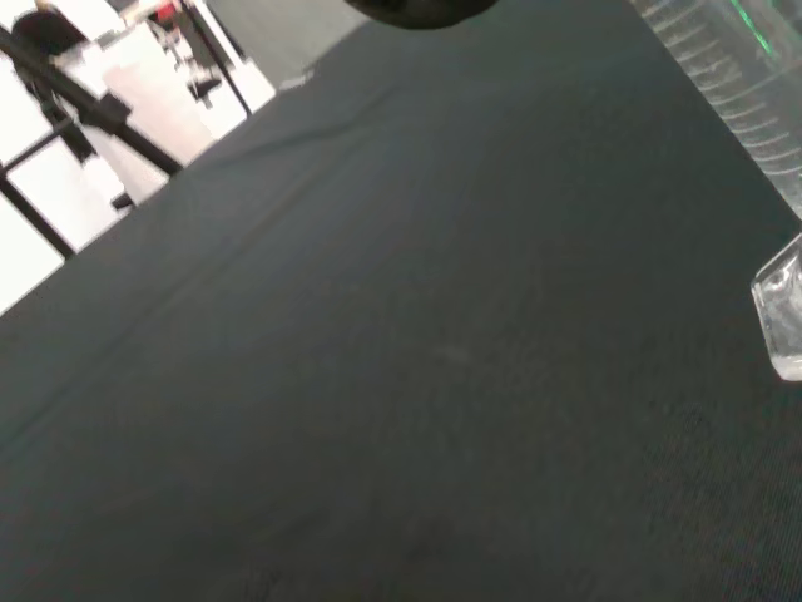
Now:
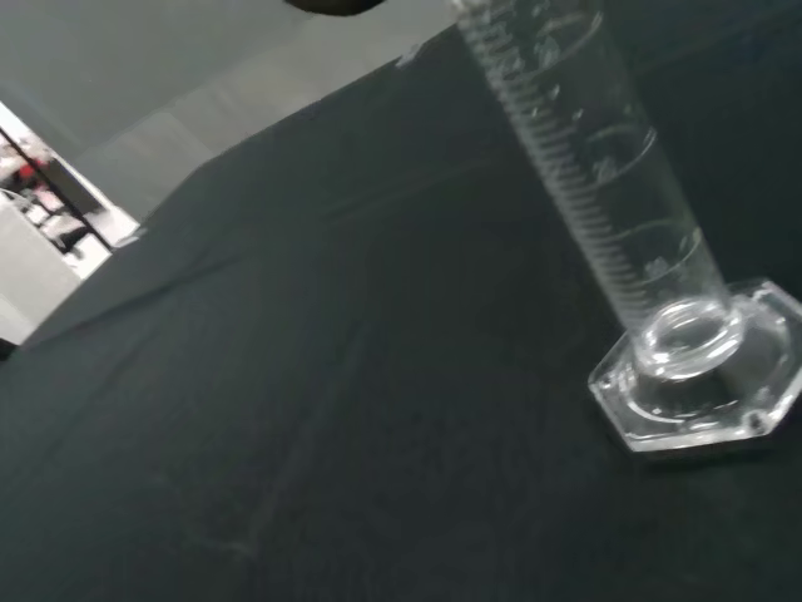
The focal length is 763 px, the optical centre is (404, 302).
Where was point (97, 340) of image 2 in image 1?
[268, 166]
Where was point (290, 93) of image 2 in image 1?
out of view
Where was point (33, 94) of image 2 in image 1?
out of view
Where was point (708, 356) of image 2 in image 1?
out of view
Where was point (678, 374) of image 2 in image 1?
out of view
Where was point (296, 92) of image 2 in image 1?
out of view
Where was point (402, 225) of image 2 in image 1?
[615, 90]
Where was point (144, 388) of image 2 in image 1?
[324, 212]
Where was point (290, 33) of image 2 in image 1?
out of view
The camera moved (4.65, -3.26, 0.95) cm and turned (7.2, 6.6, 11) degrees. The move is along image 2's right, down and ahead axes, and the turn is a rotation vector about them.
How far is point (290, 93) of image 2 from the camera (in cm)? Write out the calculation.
Match in image 1: out of view, so can't triangulate
Estimated depth ~ 188.9 cm
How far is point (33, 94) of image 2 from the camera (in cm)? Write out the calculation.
Match in image 1: out of view, so can't triangulate
Estimated depth ~ 216.8 cm
